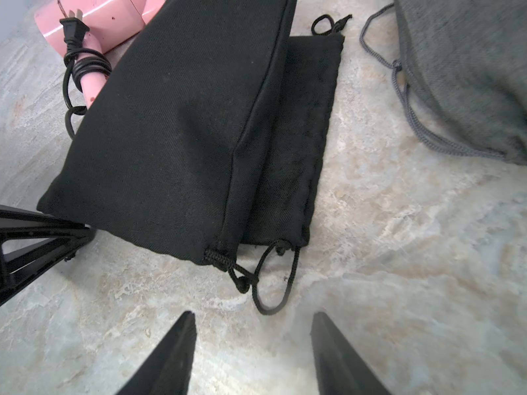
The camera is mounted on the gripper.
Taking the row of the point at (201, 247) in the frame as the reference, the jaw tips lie below it.
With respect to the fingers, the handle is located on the left.
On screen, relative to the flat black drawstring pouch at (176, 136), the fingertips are lower.
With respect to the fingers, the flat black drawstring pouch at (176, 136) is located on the left.
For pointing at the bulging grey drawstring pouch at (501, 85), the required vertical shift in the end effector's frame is up.
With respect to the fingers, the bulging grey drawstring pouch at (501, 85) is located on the right.
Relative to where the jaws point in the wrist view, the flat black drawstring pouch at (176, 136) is 5.0 centimeters up.
